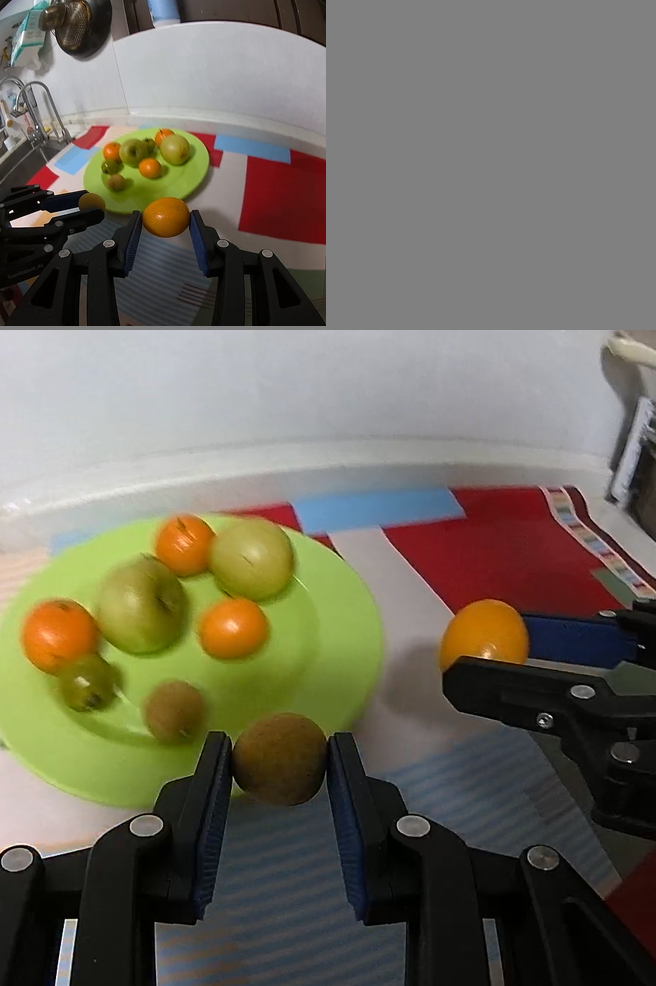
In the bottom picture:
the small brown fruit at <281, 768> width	0.026 m
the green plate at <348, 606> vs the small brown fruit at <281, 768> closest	the small brown fruit
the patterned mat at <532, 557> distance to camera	0.320 m
